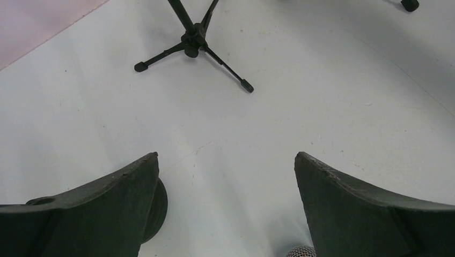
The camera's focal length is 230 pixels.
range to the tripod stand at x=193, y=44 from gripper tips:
263 mm.
